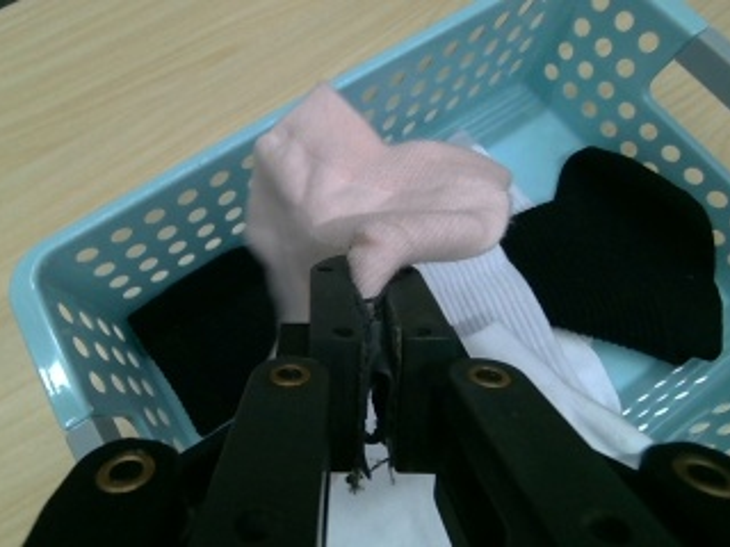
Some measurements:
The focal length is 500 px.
What's the distance to the pink sock at column 372, row 206 from the camera position, in inches? Roughly is fine. Digits only. It may not be in the frame, in which case answer 'n/a'. -> 5
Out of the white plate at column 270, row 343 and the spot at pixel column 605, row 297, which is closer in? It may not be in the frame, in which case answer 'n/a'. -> n/a
